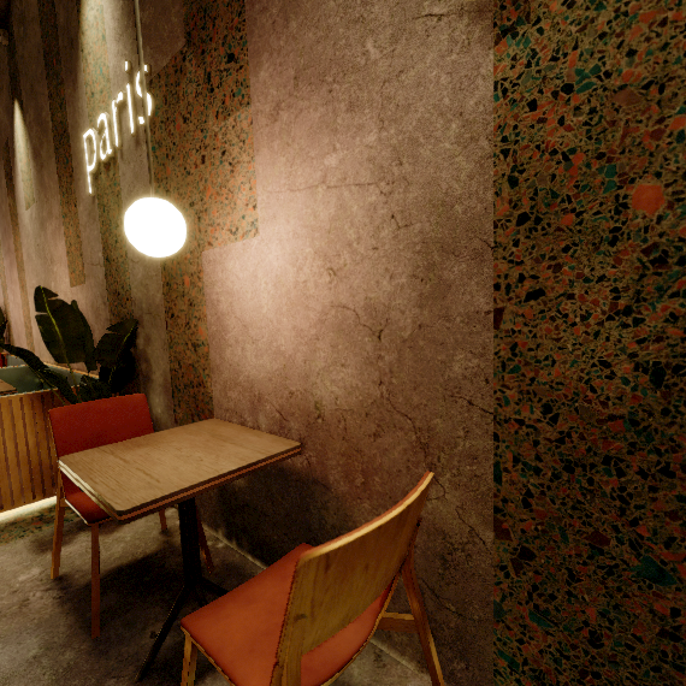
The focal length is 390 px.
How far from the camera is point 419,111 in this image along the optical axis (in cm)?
113

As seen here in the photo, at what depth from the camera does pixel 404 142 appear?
1.17 meters

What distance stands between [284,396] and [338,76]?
1200 mm

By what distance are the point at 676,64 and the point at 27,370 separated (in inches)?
224

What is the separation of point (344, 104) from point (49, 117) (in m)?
3.73

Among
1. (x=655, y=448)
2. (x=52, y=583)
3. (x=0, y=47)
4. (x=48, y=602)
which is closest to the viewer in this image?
(x=655, y=448)

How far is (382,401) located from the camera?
1310mm

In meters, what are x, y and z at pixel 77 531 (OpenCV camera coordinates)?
(-1.62, 1.15, 2.30)

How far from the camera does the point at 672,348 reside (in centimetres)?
80

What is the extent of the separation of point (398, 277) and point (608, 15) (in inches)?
28.6

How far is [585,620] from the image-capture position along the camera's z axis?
947mm

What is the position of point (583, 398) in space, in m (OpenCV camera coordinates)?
(0.57, 0.13, 0.91)

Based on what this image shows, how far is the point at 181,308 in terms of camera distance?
2.21m

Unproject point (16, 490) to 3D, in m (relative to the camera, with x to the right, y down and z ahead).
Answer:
(-2.20, 1.00, 2.54)

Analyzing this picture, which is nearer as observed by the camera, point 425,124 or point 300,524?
point 425,124

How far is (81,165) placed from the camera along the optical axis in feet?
10.2

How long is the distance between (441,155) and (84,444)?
2040mm

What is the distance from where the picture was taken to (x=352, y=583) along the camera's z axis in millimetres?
743

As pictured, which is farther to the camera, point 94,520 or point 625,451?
point 94,520

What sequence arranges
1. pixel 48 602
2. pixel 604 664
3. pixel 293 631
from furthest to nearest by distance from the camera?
pixel 48 602 → pixel 604 664 → pixel 293 631

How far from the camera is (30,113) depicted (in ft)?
13.1

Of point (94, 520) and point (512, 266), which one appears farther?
point (94, 520)

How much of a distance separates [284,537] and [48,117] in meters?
4.27
